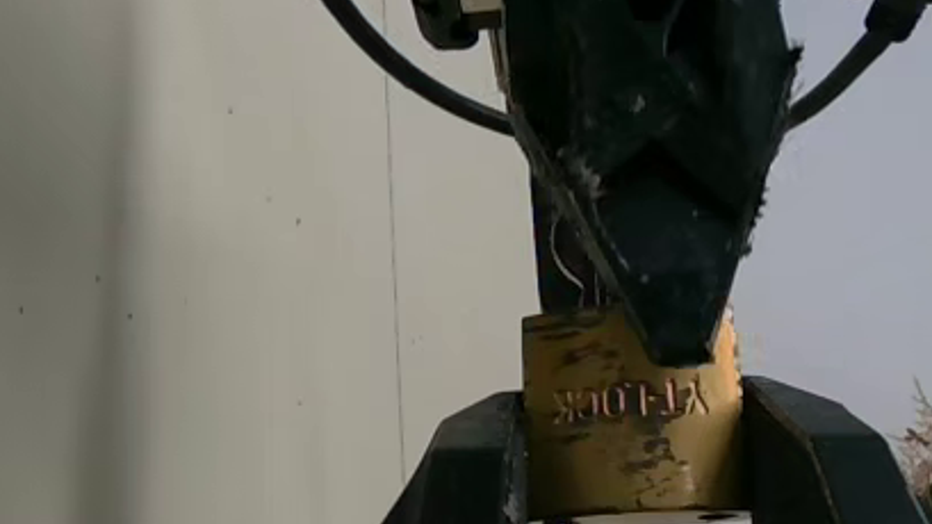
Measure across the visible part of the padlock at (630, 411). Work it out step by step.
Real span ≈ 2.2 cm
Endpoints: (525, 411), (741, 411)
Span in the image = 741 − 525 = 216 px
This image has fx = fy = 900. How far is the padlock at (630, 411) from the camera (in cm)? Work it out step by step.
Depth = focal length × real span / span in the image = 900 × 2.2 / 216 = 9.2 cm
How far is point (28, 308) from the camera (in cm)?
18.7
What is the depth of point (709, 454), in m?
0.090
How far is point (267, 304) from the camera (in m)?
0.273
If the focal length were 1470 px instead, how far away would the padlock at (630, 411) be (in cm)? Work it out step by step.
Depth = focal length × real span / span in the image = 1470 × 2.2 / 216 = 15.0 cm
